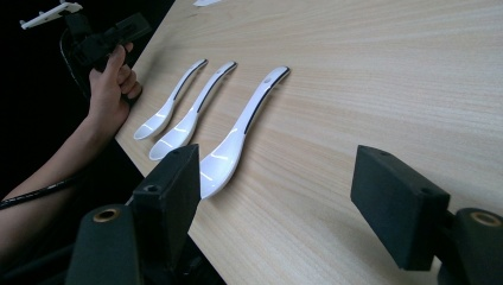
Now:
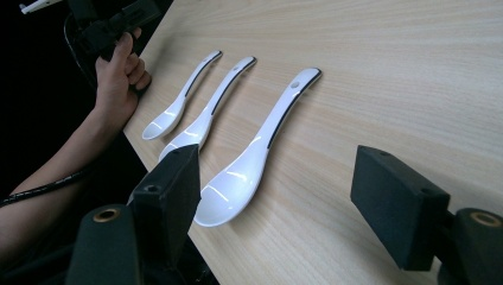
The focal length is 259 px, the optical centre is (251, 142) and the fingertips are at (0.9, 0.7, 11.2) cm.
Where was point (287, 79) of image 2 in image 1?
[262, 77]
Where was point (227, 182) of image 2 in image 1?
[211, 164]
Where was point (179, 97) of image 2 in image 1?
[168, 101]
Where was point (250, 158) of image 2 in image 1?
[230, 145]
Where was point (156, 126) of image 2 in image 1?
[146, 127]
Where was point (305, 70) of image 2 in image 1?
[276, 69]
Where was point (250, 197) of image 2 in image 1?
[230, 176]
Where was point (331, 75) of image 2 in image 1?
[298, 71]
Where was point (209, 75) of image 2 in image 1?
[195, 80]
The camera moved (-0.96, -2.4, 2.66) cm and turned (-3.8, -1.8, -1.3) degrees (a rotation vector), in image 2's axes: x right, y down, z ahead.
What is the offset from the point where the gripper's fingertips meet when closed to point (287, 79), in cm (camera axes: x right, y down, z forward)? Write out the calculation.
In image 1: (262, 77)
Lens distortion: small
Without the rotation = (262, 77) rotated by (3.8, 1.8, 1.3) degrees = (272, 59)
Parallax in y = 59 - 79 = -20 px
Pixels from centre = 59 - 142 = -83 px
Depth = (focal length * move down - pixels from centre * move ahead) / parallax = (259 * (-2.4) - (-83) * 2.66) / (-20) = (-621.6 - (-220.78)) / (-20) = -400.82 / (-20) = 20.0 cm
Right of the camera = (x - centre x) * depth / focal length = (287 - 251) * 20.0 / 259 = 2.8 cm
Down from the camera = (y - centre y) * depth / focal length = (79 - 142) * 20.0 / 259 = -4.9 cm
Offset = (right, down, depth) - fingertips = (2.8, -4.9, 20.0) - (0.9, 0.7, 11.2) = (1.9, -5.6, 8.8) cm
If I closed now, would that point be between the fingertips? no
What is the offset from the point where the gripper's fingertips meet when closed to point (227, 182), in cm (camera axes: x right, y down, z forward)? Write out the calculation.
In image 1: (211, 164)
Lens distortion: small
Without the rotation = (211, 164) rotated by (3.8, 1.8, 1.3) degrees = (219, 146)
Parallax in y = 146 - 182 = -36 px
Pixels from centre = 146 - 142 = 4 px
Depth = (focal length * move down - pixels from centre * move ahead) / parallax = (259 * (-2.4) - 4 * 2.66) / (-36) = (-621.6 - 10.64) / (-36) = -632.24 / (-36) = 17.6 cm
Right of the camera = (x - centre x) * depth / focal length = (227 - 251) * 17.6 / 259 = -1.6 cm
Down from the camera = (y - centre y) * depth / focal length = (182 - 142) * 17.6 / 259 = 2.7 cm
Offset = (right, down, depth) - fingertips = (-1.6, 2.7, 17.6) - (0.9, 0.7, 11.2) = (-2.5, 2.0, 6.4) cm
If I closed now, would that point be between the fingertips? no
